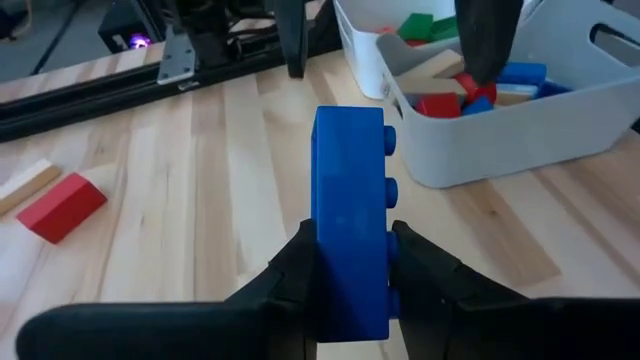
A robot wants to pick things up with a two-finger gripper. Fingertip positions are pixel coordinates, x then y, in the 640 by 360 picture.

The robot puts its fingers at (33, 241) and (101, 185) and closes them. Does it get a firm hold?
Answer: Yes

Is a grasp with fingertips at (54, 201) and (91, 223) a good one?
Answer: Yes

